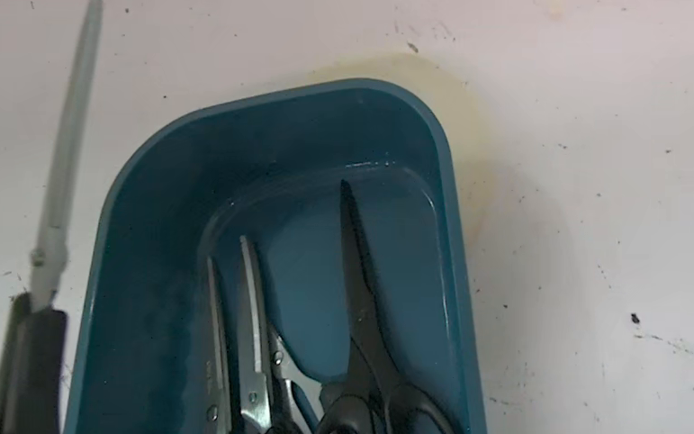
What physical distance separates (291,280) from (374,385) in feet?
0.239

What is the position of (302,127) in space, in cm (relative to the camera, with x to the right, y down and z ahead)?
(-2.1, -4.5, 32.5)

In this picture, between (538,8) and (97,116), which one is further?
(97,116)

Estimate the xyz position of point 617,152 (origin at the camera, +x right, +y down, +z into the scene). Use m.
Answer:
(0.147, -0.032, 0.307)

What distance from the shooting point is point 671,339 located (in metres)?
0.268

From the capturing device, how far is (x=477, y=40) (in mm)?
361

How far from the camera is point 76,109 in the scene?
440mm

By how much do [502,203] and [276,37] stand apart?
19.1 centimetres

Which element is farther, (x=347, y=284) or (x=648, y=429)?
(x=347, y=284)

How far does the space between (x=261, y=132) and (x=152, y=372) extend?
0.118 meters

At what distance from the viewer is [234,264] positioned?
14.03 inches

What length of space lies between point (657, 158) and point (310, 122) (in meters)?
0.186

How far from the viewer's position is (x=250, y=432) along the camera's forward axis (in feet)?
1.034

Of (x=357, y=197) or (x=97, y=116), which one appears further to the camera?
(x=97, y=116)

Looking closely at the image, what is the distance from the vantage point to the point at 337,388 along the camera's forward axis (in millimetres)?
307

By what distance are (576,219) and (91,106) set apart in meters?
0.323

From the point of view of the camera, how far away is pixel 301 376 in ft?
1.039

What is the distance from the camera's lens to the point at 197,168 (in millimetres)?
340

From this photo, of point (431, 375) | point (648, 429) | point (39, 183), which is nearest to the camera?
point (648, 429)

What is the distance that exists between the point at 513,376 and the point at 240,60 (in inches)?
10.11

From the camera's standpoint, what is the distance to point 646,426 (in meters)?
0.260

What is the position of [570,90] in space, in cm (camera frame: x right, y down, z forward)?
(12.9, -6.8, 32.9)

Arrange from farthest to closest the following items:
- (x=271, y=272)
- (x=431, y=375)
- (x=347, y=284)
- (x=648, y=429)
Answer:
(x=271, y=272) > (x=347, y=284) > (x=431, y=375) > (x=648, y=429)
